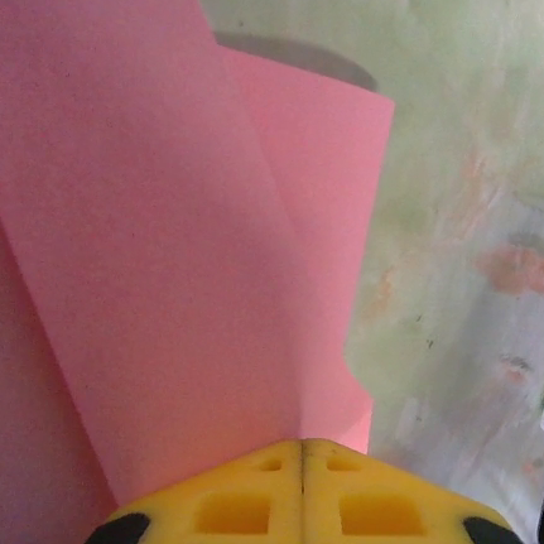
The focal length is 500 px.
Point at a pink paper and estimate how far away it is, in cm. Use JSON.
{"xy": [100, 105], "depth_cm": 5.6}
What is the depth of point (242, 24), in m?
0.07
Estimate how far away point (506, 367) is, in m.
0.24
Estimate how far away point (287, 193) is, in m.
0.08
